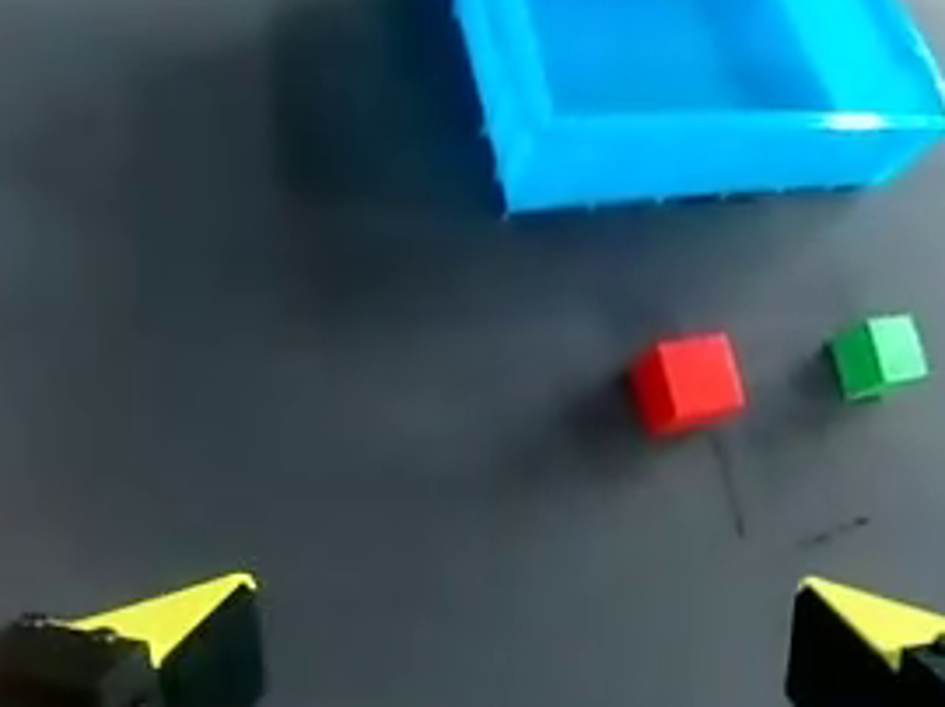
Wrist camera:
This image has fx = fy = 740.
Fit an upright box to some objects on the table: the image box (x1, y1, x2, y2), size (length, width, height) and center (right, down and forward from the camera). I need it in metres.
1. red cube: [630, 332, 746, 434]; [0.033, 0.032, 0.028]; [0.082, 0.015, 0.279] m
2. green cube: [826, 315, 931, 402]; [0.034, 0.032, 0.028]; [0.183, 0.006, 0.299] m

